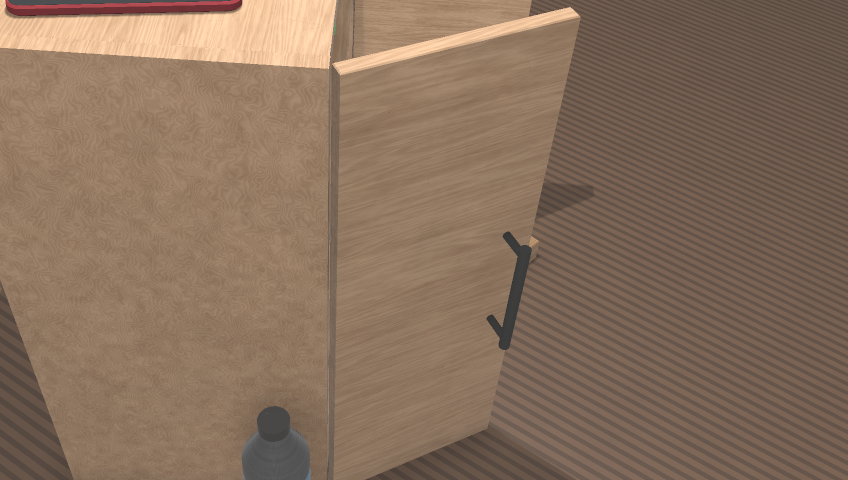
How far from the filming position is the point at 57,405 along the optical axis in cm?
92.3

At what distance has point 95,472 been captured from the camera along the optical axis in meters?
1.014

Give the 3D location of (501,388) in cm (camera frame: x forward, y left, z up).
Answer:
(115.3, -9.4, -18.0)

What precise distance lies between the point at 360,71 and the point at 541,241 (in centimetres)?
73.0

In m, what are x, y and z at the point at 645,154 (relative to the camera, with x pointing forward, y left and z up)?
(1.482, -0.345, 0.133)

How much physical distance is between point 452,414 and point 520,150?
0.375m

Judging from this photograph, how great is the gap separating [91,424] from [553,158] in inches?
31.43

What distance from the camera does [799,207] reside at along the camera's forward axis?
1.423 m

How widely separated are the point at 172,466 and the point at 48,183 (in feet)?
1.334

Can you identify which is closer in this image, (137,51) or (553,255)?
(137,51)

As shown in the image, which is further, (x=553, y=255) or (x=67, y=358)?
(x=553, y=255)

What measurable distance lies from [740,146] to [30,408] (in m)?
1.100

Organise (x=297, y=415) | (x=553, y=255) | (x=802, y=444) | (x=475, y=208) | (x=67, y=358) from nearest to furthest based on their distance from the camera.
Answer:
(x=475, y=208)
(x=67, y=358)
(x=297, y=415)
(x=802, y=444)
(x=553, y=255)

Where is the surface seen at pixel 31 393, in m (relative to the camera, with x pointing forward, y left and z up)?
(1.097, 0.453, -0.177)

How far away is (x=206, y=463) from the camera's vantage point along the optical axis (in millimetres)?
1001

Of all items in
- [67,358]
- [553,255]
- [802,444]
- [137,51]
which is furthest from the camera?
[553,255]

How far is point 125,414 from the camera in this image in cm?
93.5

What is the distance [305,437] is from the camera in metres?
0.964

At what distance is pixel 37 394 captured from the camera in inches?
43.18

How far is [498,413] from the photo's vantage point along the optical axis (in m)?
1.127

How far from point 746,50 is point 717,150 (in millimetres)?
307

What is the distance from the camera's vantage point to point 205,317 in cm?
82.6
